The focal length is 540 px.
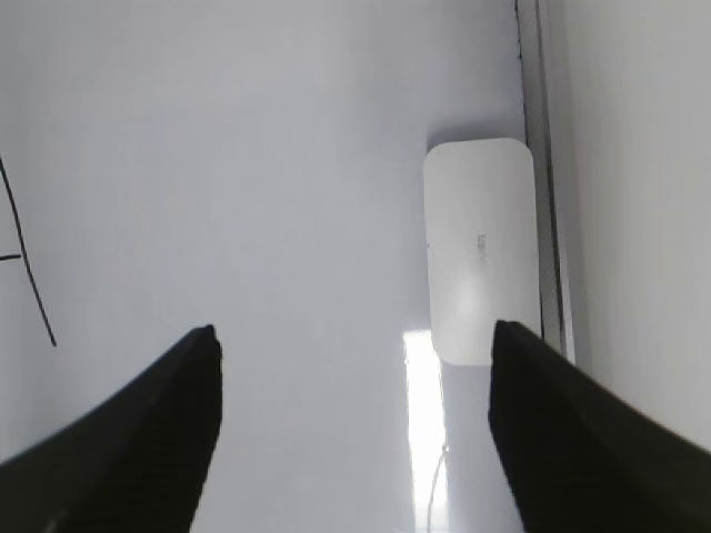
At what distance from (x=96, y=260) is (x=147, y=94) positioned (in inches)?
4.78

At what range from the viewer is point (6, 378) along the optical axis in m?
0.409

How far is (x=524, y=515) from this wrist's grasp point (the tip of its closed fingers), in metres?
0.045

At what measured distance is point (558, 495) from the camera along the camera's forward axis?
86 mm

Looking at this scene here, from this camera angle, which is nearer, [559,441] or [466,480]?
[559,441]

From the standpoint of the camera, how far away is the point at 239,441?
1.233 feet

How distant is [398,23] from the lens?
13.33 inches

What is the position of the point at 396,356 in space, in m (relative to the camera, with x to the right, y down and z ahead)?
(0.025, 0.071, 0.352)

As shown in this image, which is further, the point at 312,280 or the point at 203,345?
the point at 312,280

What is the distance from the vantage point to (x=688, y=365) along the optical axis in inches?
12.70

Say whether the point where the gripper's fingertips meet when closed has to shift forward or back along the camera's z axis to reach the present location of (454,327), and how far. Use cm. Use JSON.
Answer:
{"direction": "forward", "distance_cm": 20.6}

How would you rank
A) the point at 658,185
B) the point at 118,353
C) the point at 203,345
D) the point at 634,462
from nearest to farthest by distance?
the point at 634,462 < the point at 203,345 < the point at 658,185 < the point at 118,353

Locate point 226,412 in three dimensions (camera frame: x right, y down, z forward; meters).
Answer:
(-0.091, 0.114, 0.376)

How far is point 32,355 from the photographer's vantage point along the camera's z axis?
403 millimetres

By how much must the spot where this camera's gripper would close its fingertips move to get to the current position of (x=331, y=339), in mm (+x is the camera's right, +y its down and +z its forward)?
(-16, 36, 238)

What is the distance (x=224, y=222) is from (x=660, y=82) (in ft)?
0.918

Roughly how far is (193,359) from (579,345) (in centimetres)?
28.8

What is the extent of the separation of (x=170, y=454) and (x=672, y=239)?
0.316 metres

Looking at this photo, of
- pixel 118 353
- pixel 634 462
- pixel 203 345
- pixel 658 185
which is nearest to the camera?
pixel 634 462

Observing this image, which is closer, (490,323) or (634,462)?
(634,462)

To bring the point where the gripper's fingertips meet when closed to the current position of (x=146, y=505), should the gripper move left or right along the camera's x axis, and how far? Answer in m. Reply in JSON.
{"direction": "left", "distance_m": 0.030}

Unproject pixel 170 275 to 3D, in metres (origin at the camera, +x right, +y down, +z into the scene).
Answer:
(-0.130, 0.020, 0.378)

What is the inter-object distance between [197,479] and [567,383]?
7.0 centimetres

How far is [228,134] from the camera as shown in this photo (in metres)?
0.364

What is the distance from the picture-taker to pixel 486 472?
0.345 meters

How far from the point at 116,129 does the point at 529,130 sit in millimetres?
274

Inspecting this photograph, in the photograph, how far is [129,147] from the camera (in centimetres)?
37.8
